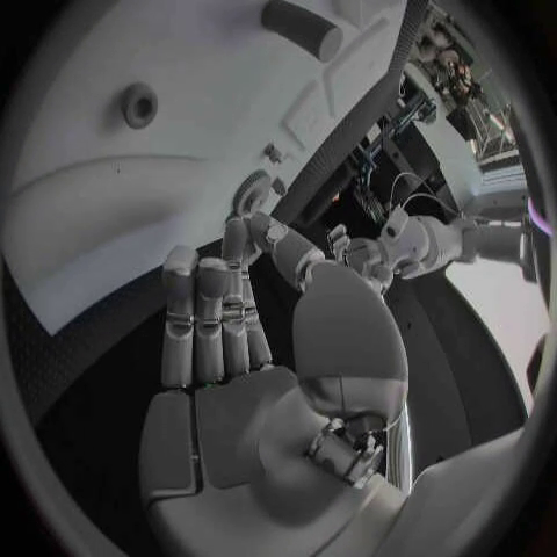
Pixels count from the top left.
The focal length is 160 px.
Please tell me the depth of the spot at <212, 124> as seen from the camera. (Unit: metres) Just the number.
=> 0.075
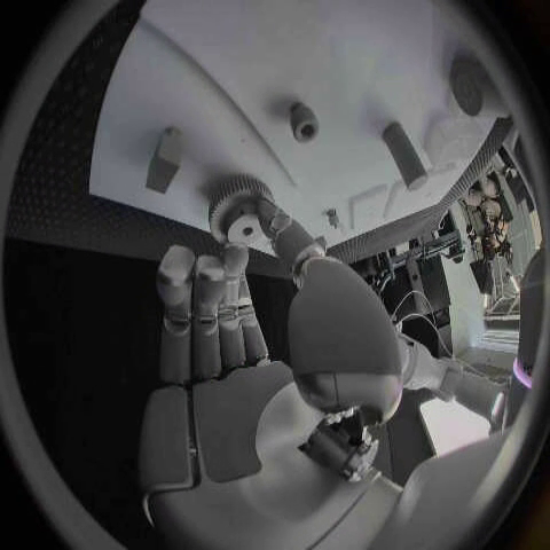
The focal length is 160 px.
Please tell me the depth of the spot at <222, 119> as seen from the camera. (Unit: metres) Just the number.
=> 0.068
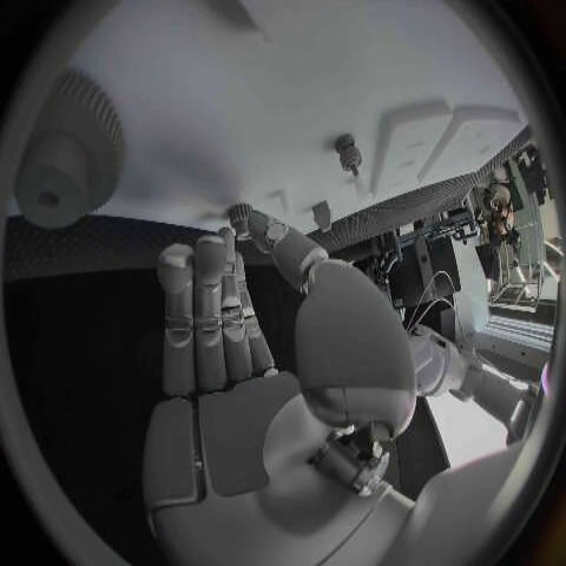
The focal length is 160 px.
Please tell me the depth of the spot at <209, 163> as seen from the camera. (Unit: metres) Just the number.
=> 0.073
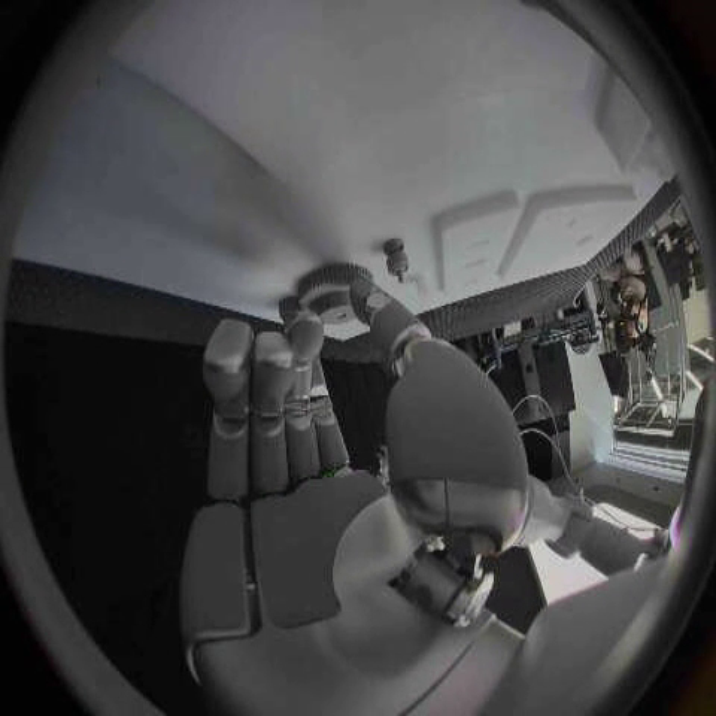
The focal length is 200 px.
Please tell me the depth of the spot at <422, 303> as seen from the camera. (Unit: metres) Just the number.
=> 0.232
